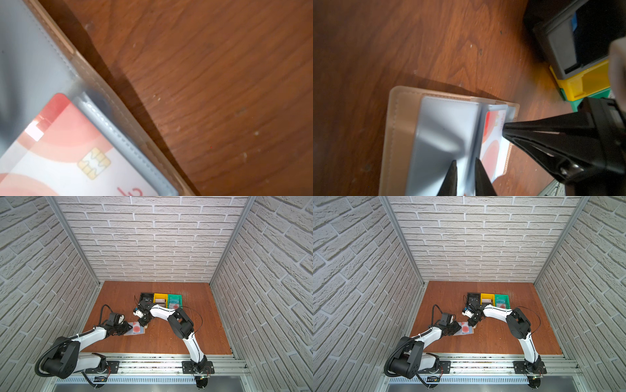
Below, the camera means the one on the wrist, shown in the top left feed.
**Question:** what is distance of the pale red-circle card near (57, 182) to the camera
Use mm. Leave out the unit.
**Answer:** 94

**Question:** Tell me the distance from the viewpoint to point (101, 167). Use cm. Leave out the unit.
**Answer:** 9.0

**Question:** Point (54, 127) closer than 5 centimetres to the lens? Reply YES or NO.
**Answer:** NO.

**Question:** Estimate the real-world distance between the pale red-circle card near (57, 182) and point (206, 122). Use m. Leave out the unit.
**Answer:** 0.067

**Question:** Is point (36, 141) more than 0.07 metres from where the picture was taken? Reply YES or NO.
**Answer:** YES.

